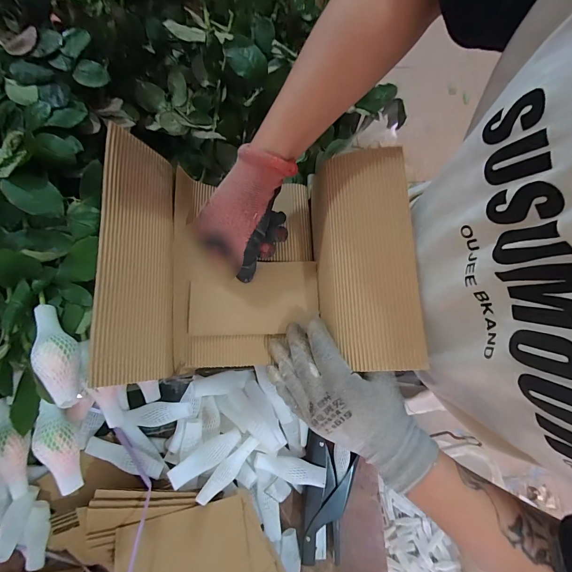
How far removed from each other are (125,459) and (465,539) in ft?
1.178

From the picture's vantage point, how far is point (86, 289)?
0.294m

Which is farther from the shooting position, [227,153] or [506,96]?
[227,153]

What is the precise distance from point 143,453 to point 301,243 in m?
0.318

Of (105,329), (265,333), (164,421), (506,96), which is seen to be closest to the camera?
(506,96)

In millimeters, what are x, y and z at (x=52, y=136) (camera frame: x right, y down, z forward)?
(-244, -156, 333)

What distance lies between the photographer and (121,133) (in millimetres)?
268

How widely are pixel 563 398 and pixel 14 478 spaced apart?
1.381ft

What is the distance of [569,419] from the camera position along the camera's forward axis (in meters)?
0.172

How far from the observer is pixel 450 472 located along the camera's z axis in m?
0.266

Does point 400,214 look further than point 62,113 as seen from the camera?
No

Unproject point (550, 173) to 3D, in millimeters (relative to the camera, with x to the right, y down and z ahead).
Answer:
(138, -59, 166)

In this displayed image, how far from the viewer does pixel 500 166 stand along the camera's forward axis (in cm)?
19.7

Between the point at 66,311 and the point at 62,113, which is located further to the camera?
the point at 62,113

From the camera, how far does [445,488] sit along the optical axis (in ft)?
0.863

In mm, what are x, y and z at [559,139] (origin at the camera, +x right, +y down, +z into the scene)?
(138, -74, 161)

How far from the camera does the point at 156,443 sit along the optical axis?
1.350 feet

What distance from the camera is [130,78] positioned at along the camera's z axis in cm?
46.5

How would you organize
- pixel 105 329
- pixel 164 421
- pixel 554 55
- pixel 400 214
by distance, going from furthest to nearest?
1. pixel 164 421
2. pixel 400 214
3. pixel 105 329
4. pixel 554 55

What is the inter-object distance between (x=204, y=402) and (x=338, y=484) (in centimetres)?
20.4

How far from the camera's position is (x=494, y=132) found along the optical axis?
0.663 feet

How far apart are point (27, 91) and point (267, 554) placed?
0.569m

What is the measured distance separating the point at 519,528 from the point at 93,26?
69.4cm
